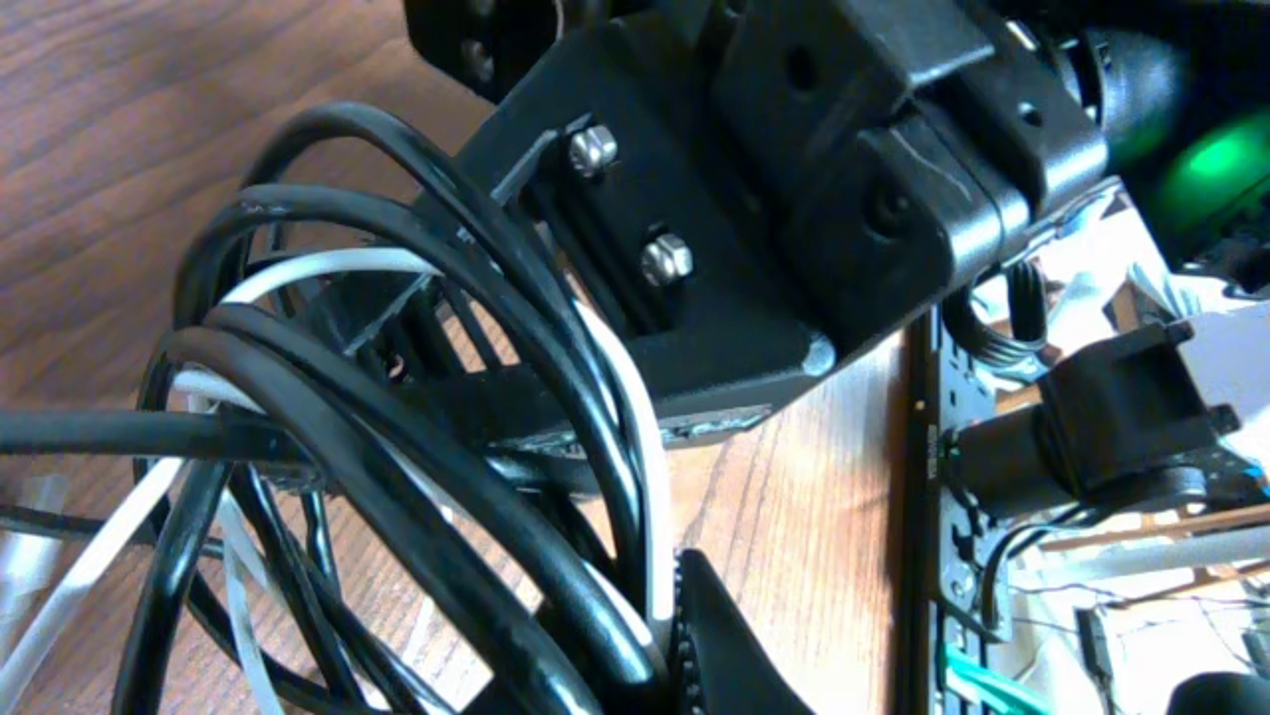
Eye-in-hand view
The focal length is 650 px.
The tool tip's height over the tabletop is 15.8 cm.
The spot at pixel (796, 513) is 0.0 cm above the tabletop.
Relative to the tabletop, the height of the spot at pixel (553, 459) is 16.8 cm.
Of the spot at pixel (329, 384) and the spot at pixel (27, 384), the spot at pixel (27, 384) is lower.
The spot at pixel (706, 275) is 18.9 cm above the tabletop.
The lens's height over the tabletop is 23.9 cm.
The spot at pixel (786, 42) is 20.9 cm above the tabletop.
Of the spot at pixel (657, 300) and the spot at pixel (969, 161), the spot at pixel (969, 161) is higher.
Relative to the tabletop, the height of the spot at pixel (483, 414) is 16.6 cm.
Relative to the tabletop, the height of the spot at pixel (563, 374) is 18.0 cm.
